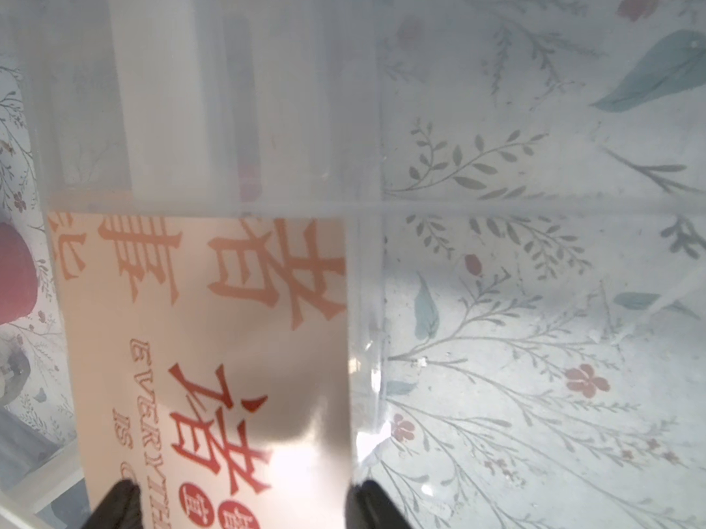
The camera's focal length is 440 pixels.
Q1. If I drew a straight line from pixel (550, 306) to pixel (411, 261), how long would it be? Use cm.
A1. 6.0 cm

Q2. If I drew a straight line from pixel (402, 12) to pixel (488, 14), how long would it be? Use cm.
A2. 3.5 cm

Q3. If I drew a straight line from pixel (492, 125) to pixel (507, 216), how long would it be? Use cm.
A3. 3.7 cm

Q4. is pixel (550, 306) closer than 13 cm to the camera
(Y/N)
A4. N

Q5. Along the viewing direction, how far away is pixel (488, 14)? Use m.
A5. 0.195 m

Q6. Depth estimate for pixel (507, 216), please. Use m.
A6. 0.211 m

